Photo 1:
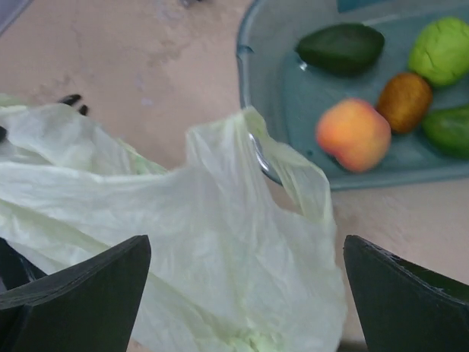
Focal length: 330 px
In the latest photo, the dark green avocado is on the right.
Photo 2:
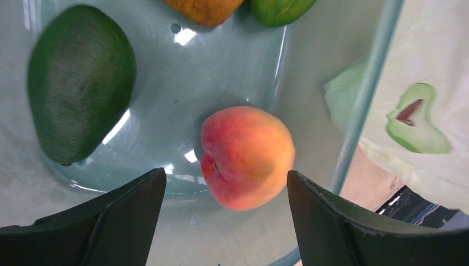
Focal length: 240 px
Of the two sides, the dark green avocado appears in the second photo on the left.
